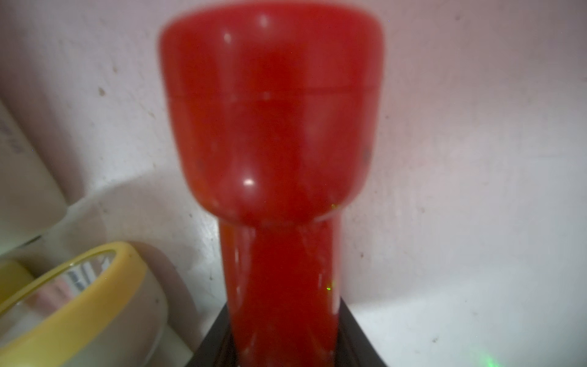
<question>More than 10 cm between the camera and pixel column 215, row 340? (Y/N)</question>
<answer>N.</answer>
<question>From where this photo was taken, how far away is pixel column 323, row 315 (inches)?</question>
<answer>That's 2.6 in.</answer>
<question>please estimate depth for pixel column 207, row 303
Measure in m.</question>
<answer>I'd estimate 0.097 m.</answer>
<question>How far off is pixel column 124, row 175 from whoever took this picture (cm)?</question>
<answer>Somewhere near 7.6 cm.</answer>
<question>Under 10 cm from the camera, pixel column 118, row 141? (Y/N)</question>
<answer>Y.</answer>
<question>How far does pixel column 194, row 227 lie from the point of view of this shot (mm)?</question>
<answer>That's 85 mm.</answer>
